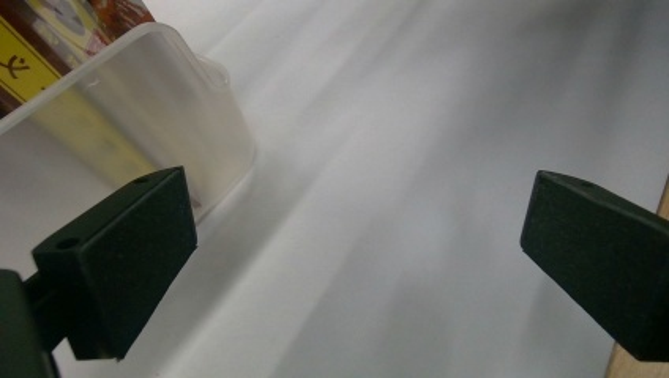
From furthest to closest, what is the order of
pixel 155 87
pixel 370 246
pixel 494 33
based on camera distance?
pixel 494 33 > pixel 370 246 > pixel 155 87

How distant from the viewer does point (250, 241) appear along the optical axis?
0.165m

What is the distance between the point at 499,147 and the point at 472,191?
2.9 centimetres

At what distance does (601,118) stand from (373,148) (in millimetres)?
108

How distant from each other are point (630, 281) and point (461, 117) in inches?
5.02

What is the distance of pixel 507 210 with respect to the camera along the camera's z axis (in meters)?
0.145

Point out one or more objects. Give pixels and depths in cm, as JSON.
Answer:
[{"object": "container", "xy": [158, 118], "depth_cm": 12.8}]

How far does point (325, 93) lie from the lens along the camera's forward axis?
21.3cm

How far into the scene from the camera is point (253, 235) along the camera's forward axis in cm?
16.6

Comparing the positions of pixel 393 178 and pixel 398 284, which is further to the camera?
pixel 393 178

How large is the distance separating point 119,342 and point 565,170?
169mm

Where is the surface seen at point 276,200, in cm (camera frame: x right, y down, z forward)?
(-2.9, 0.6, 17.5)

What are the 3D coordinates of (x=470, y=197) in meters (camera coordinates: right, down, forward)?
(0.061, 0.004, 0.152)

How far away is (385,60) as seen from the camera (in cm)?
21.8

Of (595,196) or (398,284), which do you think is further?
(398,284)

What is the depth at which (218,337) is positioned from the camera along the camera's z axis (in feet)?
0.467

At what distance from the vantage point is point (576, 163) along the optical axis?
15.0 centimetres

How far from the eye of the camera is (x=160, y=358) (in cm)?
14.3
